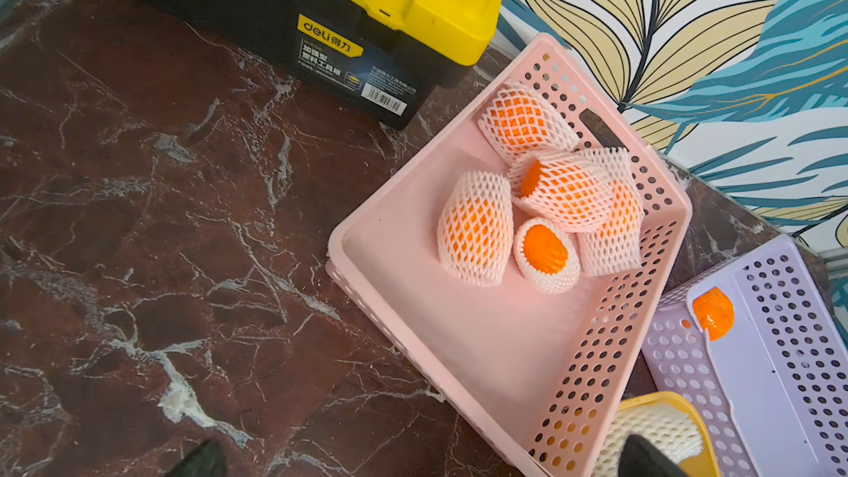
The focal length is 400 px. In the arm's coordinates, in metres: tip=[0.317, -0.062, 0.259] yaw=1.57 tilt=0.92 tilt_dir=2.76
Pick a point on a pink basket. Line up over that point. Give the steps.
Pink basket: pixel (527, 358)
Going straight down, the gripper lands at: (276, 409)
Gap right in the image ≈ 0.233 m
Gap up in the image ≈ 0.041 m
Image right, in the arm's axes = (cos(yaw), sin(yaw)) = (cos(1.57), sin(1.57)) = (0.001, 1.000)
Image up, in the arm's axes = (-sin(yaw), cos(yaw)) = (-1.000, 0.001)
Move = gap right · image right + gap up · image up = 0.233 · (0.001, 1.000) + 0.041 · (-1.000, 0.001) = (-0.041, 0.233) m
New position = tip + move = (0.317, -0.062) + (-0.041, 0.233) = (0.276, 0.171) m
Distance to move = √((-0.041)² + 0.233²) = 0.237 m
Already lined up (within 0.02 m)? 0.237 ≥ 0.02, so no
